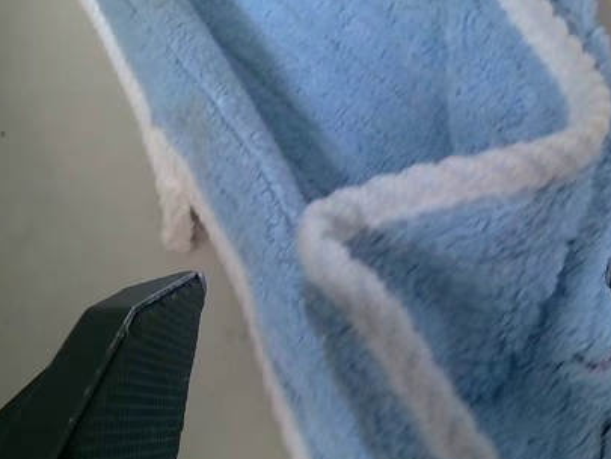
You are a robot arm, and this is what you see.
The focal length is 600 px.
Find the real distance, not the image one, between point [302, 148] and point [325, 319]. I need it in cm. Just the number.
7.3
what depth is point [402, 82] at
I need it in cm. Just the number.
16.5
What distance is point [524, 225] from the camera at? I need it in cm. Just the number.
10.7
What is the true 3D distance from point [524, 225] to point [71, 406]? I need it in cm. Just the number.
8.0
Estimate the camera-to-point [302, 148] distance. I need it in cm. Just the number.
17.3
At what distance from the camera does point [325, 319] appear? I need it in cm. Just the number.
11.3
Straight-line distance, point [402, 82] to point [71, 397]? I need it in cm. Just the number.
12.8
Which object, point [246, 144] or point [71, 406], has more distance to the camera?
point [246, 144]
